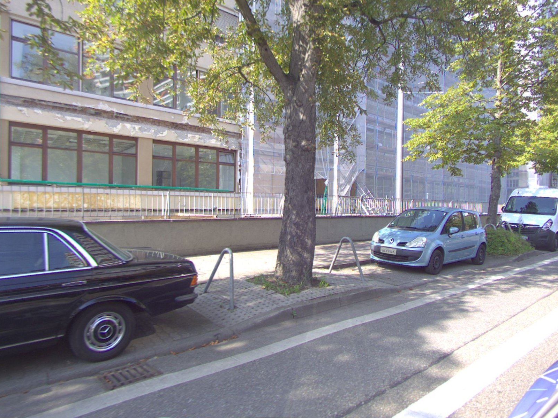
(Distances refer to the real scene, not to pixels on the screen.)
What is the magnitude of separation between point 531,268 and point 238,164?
15.4m

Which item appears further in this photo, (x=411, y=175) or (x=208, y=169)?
(x=411, y=175)

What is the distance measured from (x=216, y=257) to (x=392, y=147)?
22.9 metres

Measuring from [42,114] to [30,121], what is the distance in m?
0.54

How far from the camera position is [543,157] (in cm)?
1708

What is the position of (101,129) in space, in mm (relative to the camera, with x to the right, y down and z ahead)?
(-8306, -3562, 16002)

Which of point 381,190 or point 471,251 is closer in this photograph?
point 471,251

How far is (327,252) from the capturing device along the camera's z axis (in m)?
10.5

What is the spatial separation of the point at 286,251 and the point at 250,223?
14.8 ft

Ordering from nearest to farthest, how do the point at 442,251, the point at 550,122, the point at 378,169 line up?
the point at 442,251 < the point at 550,122 < the point at 378,169

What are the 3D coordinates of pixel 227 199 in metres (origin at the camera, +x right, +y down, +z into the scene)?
(-3.03, -0.53, 20.35)

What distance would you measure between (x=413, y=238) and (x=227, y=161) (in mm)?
14351

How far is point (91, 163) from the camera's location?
2126 cm

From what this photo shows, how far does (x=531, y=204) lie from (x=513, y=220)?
2221mm

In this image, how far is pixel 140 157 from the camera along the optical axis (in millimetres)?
17214

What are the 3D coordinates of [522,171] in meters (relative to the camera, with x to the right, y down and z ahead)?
(31.05, -4.61, 44.63)

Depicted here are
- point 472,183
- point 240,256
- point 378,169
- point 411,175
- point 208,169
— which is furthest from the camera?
point 472,183

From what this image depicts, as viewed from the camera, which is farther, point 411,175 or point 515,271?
point 411,175

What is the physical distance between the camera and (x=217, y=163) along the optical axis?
20.2m

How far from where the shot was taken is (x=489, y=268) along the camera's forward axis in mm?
9414

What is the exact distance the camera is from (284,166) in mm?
23398

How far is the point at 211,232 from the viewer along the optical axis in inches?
380

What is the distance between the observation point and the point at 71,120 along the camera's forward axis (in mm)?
15235
